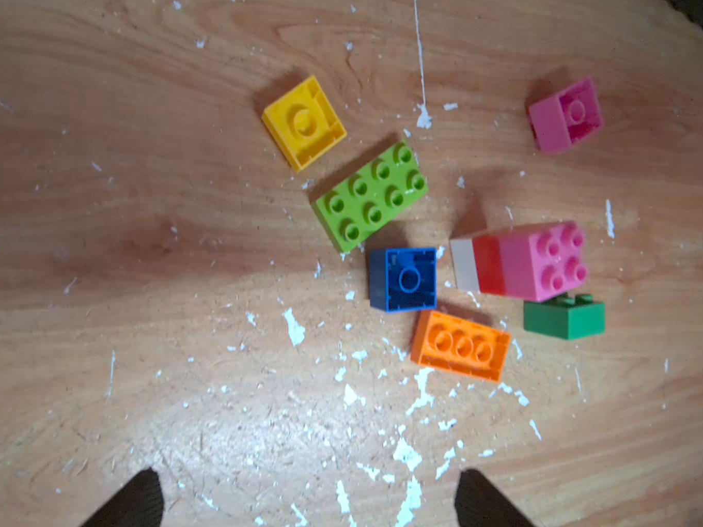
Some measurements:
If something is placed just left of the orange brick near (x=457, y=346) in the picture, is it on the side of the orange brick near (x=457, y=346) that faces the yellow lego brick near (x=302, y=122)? yes
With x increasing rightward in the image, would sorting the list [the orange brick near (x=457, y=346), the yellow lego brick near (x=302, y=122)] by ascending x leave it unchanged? no
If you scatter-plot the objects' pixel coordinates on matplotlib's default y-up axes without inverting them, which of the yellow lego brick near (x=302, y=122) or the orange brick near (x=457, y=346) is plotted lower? the yellow lego brick
